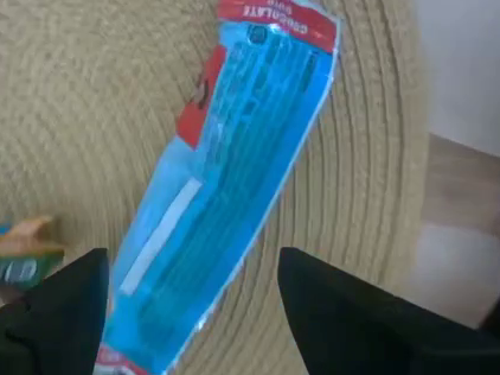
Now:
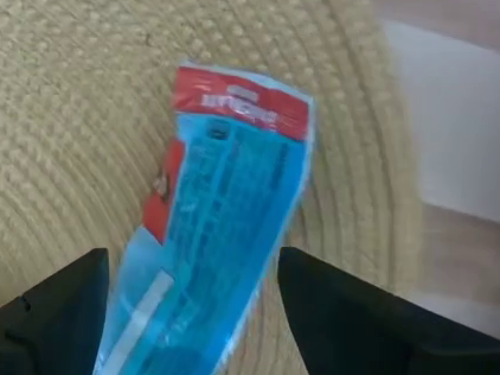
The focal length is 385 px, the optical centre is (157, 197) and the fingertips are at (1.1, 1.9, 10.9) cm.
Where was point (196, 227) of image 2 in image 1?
[229, 127]
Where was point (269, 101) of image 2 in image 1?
[301, 16]
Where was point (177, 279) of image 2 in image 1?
[206, 182]
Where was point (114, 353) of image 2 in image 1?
[143, 252]
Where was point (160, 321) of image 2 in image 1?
[187, 223]
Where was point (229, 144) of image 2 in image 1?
[266, 47]
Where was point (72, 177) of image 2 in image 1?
[114, 91]
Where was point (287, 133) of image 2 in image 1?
[316, 44]
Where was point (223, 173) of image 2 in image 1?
[258, 74]
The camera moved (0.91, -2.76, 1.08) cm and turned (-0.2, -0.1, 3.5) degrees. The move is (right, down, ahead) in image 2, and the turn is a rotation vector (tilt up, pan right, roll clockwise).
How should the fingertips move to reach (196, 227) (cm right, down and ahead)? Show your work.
In image 1: (229, 127)
Lens distortion: small
Corrected for the turn = (229, 127) rotated by (0.2, 0.1, -3.5) degrees = (225, 121)
Disparity in y = 121 - 227 = -106 px
Pixels from centre = 121 - 197 = -76 px
Depth = (focal length · move down - pixels from centre · move ahead) / disparity = (385 · (-2.76) - (-76) · 1.08) / (-106) = (-1062.6 - (-82.08)) / (-106) = -980.52 / (-106) = 9.3 cm
Right of the camera = (x - centre x) · depth / focal length = (196 - 157) · 9.3 / 385 = 0.9 cm
Down from the camera = (y - centre y) · depth / focal length = (227 - 197) · 9.3 / 385 = 0.7 cm
From the fingertips = (right, down, depth) - fingertips = (0.9, 0.7, 9.3) - (1.1, 1.9, 10.9) = (-0.2, -1.2, -1.6) cm
Between the fingers? maybe
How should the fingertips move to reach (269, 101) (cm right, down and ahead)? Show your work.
In image 1: (301, 16)
Lens distortion: small
Corrected for the turn = (301, 16) rotated by (0.2, 0.1, -3.5) degrees = (291, 6)
Disparity in y = 6 - 101 = -95 px
Pixels from centre = 6 - 197 = -191 px
Depth = (focal length · move down - pixels from centre · move ahead) / disparity = (385 · (-2.76) - (-191) · 1.08) / (-95) = (-1062.6 - (-206.28)) / (-95) = -856.32 / (-95) = 9.0 cm
Right of the camera = (x - centre x) · depth / focal length = (269 - 157) · 9.0 / 385 = 2.6 cm
Down from the camera = (y - centre y) · depth / focal length = (101 - 197) · 9.0 / 385 = -2.2 cm
From the fingertips = (right, down, depth) - fingertips = (2.6, -2.2, 9.0) - (1.1, 1.9, 10.9) = (1.5, -4.1, -1.9) cm
Between the fingers? no
